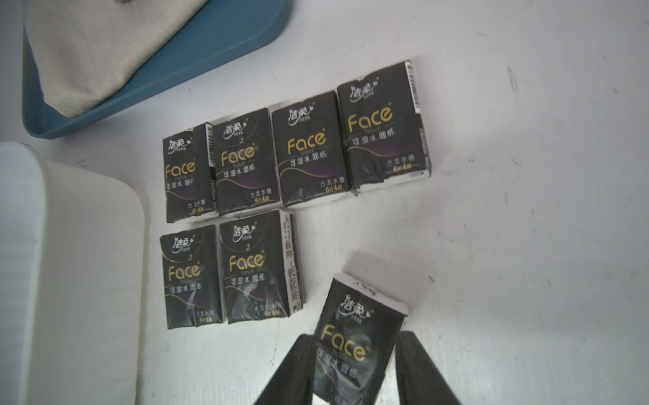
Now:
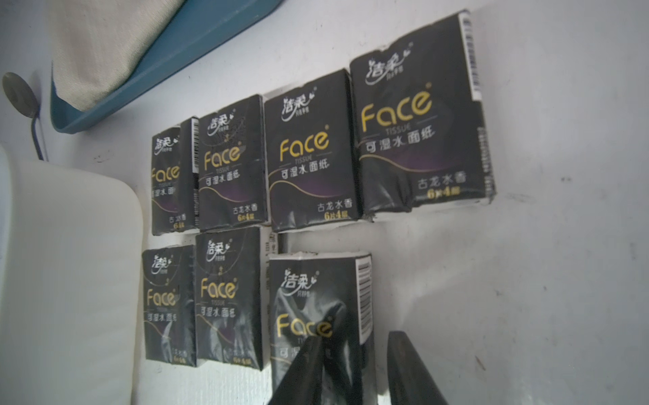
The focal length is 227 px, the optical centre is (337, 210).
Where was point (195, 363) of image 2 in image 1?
[221, 320]
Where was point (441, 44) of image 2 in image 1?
[396, 79]
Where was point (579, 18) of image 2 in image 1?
[469, 67]
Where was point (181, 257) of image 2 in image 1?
[204, 234]
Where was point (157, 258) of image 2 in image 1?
[177, 240]
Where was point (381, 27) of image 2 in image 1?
[354, 63]
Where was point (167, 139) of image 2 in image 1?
[181, 140]
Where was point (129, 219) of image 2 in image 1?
[134, 214]
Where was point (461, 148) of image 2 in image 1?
[411, 141]
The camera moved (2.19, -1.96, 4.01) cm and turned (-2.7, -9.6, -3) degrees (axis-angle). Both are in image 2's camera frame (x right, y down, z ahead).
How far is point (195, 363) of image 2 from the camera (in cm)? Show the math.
Same point in image 1: (221, 320)
Lens distortion: small, but non-square pixels can throw off triangulation
Depth: about 11.9 cm
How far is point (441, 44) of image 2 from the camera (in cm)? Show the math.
Same point in image 1: (396, 79)
Lens distortion: small, but non-square pixels can throw off triangulation
Depth: about 7.9 cm
